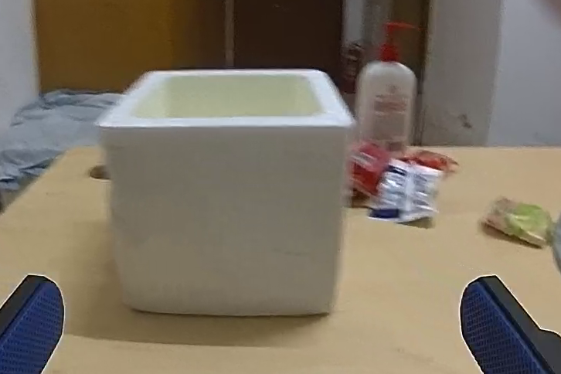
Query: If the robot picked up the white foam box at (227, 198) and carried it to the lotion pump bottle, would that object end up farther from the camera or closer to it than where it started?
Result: farther
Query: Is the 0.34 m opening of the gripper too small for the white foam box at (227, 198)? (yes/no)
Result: No
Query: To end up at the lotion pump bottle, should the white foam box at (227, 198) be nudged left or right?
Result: right
